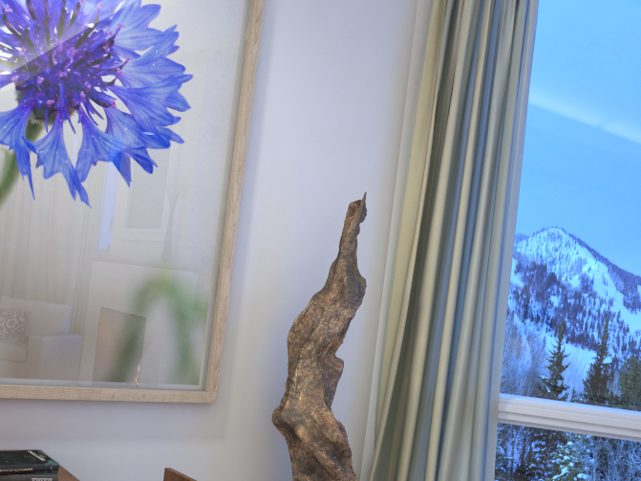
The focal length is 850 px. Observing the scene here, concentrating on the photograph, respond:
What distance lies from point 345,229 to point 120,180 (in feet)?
2.12

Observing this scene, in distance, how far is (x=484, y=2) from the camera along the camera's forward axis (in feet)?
8.92

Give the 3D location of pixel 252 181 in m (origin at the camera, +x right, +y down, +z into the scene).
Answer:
(-0.20, -0.17, 2.51)

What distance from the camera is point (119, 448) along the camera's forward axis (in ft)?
7.53

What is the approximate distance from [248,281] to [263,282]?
5 centimetres

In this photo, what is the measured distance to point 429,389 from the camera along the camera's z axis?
270 centimetres

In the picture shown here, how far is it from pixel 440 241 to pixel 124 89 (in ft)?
3.50

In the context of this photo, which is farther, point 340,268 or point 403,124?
point 403,124

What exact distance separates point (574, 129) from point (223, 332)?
1.33 m

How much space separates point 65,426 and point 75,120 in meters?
0.80

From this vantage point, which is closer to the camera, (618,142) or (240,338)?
(240,338)

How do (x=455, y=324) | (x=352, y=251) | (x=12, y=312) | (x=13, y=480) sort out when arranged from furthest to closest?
1. (x=455, y=324)
2. (x=352, y=251)
3. (x=12, y=312)
4. (x=13, y=480)

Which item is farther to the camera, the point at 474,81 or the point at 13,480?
the point at 474,81

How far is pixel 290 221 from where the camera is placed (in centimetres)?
258

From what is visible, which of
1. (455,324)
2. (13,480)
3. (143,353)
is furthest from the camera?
(455,324)

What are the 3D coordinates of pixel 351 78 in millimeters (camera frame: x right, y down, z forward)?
(97, -505, 2695)

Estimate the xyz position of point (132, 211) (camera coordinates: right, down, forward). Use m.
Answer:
(-0.50, -0.08, 2.30)

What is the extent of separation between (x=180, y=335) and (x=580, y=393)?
131 cm

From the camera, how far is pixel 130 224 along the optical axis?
7.54ft

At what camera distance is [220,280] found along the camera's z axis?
2431 millimetres

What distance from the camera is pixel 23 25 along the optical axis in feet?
7.03

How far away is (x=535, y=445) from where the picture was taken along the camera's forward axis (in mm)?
2674

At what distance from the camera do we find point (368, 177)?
8.98ft
